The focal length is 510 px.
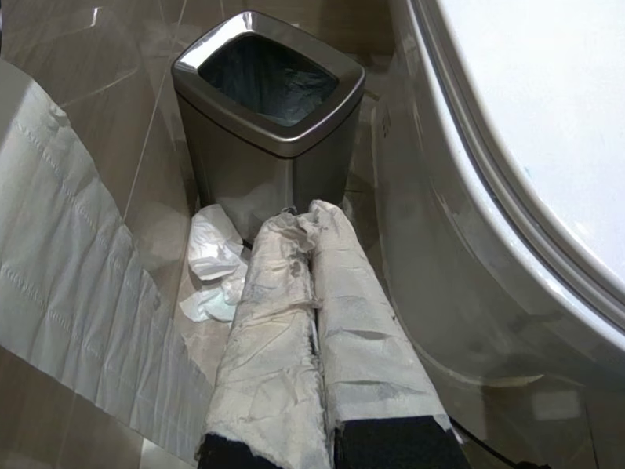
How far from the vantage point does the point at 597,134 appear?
1.312ft

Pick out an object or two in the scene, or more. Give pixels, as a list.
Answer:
- waste bin [268,110]

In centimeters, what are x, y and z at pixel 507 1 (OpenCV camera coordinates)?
(17.3, -20.8, 48.3)

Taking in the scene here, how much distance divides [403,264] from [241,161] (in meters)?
0.27

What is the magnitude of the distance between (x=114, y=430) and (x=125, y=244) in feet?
1.18

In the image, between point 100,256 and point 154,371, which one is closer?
point 100,256

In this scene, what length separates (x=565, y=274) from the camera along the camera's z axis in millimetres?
364

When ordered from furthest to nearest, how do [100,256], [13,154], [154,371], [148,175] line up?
[148,175] > [154,371] > [100,256] > [13,154]

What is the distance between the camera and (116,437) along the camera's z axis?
0.56 metres

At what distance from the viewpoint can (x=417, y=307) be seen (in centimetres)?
72.2

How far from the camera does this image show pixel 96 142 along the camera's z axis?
464 millimetres

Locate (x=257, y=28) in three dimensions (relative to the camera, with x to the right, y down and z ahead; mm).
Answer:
(-76, -282, 706)

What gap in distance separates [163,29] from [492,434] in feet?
2.32

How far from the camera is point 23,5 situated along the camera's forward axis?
33.2 centimetres

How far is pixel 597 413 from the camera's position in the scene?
2.469 ft

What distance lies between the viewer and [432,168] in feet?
1.57

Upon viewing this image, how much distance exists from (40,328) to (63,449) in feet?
0.97

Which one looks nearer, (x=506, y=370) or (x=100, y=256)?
(x=100, y=256)
